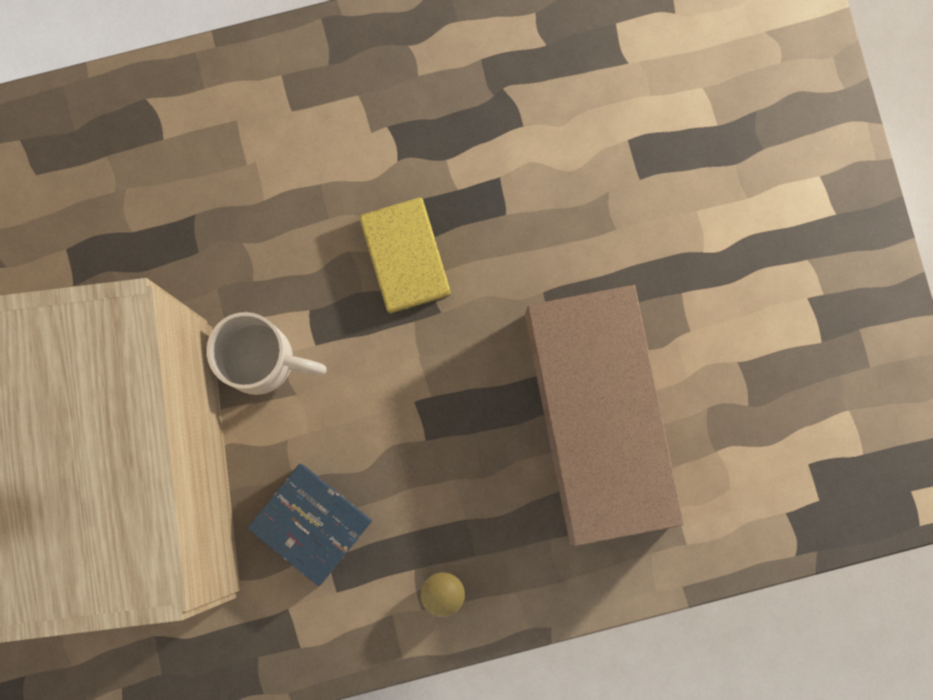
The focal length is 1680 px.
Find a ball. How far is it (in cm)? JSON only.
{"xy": [443, 594], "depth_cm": 150.2}
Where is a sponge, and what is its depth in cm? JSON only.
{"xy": [404, 255], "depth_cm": 154.5}
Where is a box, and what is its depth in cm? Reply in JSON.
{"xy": [310, 524], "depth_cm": 151.6}
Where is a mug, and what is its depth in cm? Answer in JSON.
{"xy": [253, 355], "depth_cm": 155.7}
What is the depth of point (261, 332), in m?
1.559
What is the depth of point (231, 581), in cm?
149.5
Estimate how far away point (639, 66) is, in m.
1.587
